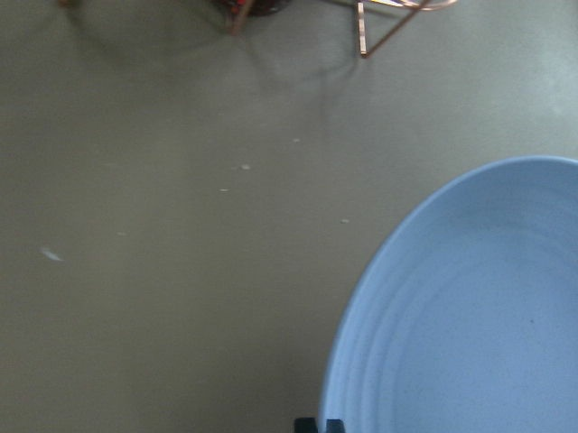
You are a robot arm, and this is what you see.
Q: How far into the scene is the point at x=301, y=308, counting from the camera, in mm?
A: about 244 mm
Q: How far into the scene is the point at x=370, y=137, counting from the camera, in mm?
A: about 279 mm
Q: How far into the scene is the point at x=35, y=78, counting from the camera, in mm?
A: about 208 mm
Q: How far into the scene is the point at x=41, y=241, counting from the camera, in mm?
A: about 199 mm
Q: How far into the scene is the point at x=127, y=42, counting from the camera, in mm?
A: about 227 mm
